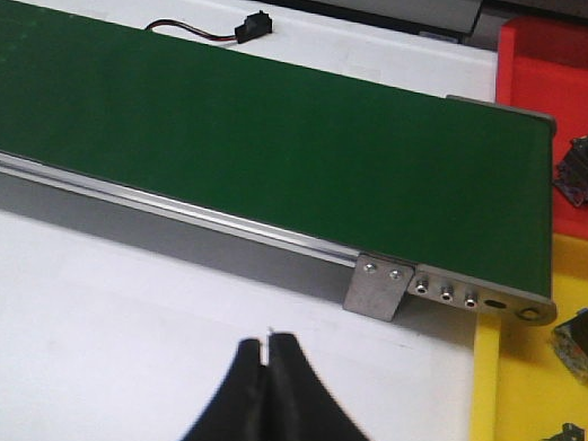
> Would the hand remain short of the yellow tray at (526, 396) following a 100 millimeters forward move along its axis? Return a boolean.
True
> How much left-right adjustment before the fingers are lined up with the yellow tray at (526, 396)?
0.161 meters right.
